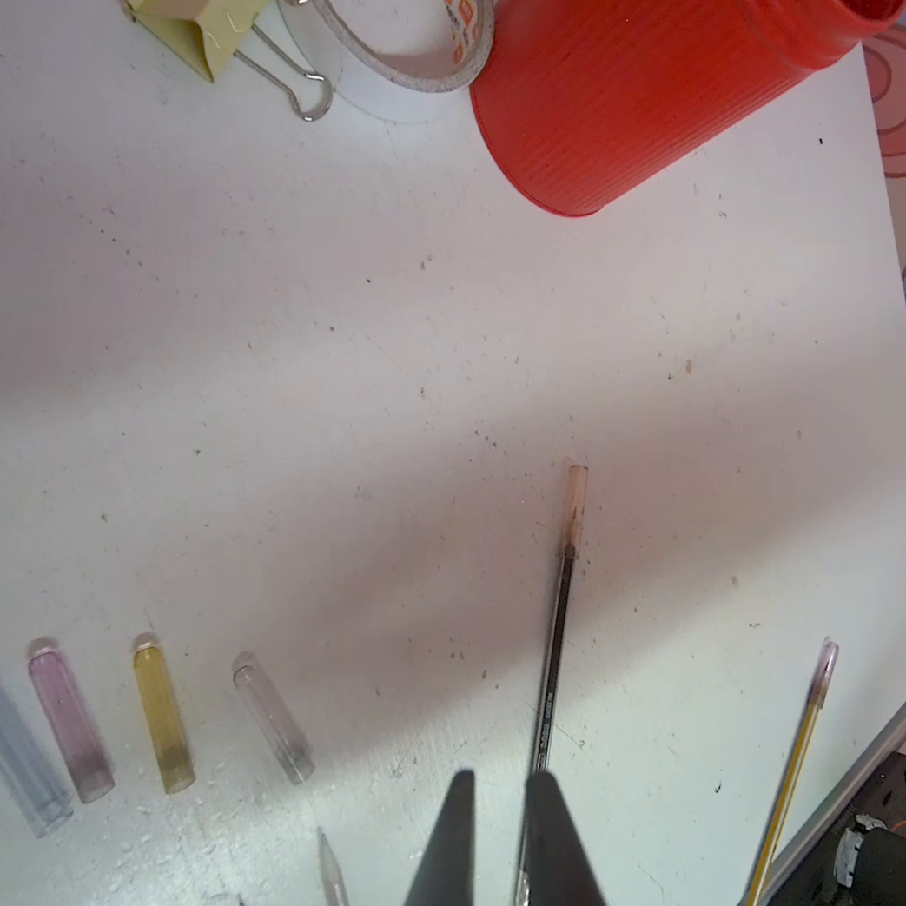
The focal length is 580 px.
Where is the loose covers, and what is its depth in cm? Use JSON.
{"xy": [160, 715], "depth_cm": 20.5}
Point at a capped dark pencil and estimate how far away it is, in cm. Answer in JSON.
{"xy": [558, 643], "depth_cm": 29.9}
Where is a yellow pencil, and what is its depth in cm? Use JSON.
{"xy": [791, 770], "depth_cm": 41.3}
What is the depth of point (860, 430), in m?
0.48
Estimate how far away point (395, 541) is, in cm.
25.7
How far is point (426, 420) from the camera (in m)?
0.27
